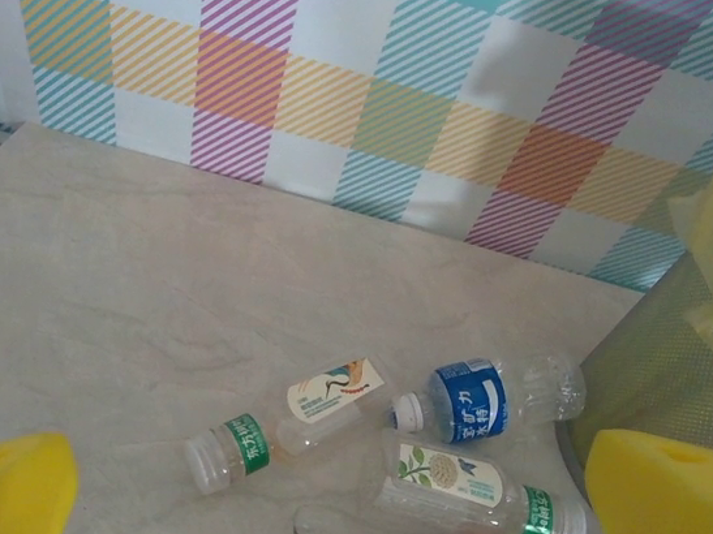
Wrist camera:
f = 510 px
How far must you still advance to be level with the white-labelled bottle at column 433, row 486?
Looks like 7.1 in.
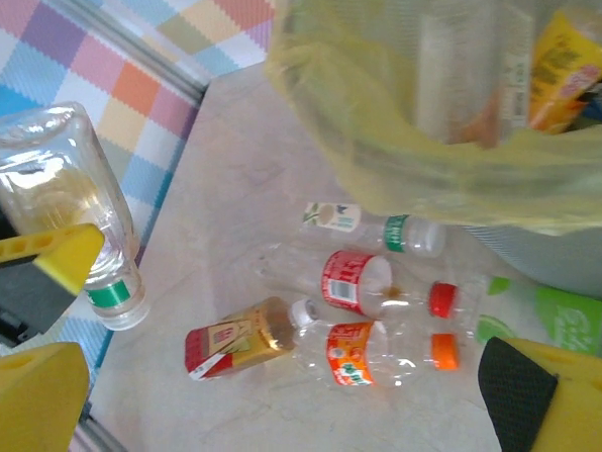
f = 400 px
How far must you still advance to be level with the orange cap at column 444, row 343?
Looks like 7.4 in.
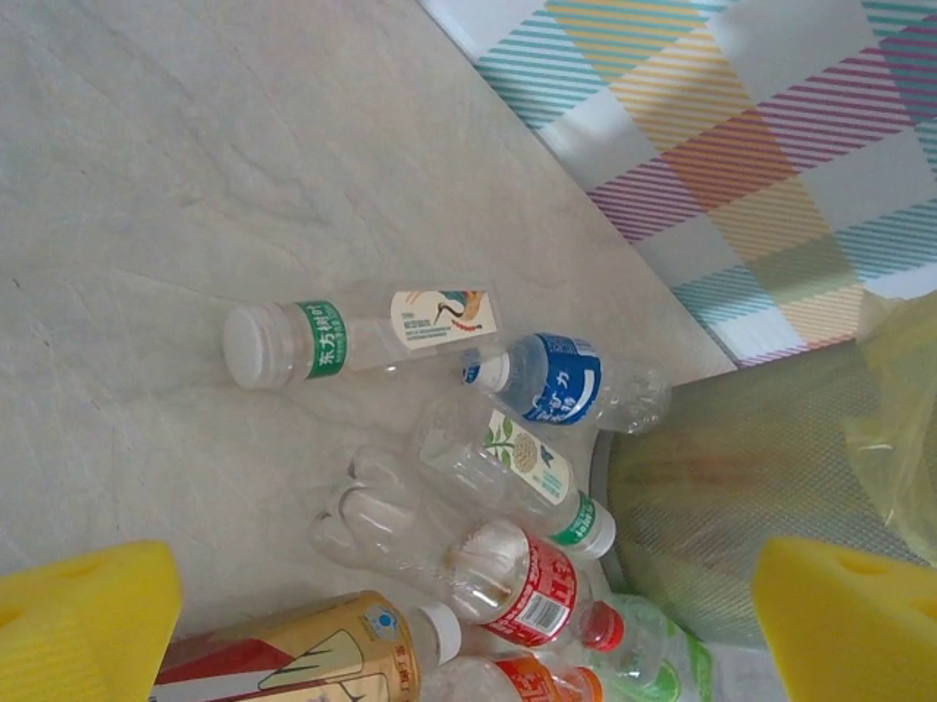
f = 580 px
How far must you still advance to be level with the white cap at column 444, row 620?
Looks like 5.4 in.
